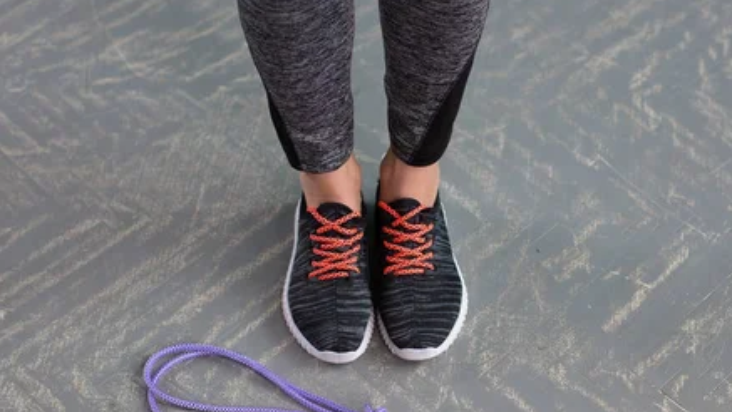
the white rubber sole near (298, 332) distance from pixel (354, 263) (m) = 0.1
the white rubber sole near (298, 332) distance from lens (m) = 1.7
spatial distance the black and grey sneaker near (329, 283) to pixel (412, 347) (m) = 0.1
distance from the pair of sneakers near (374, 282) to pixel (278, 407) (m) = 0.2
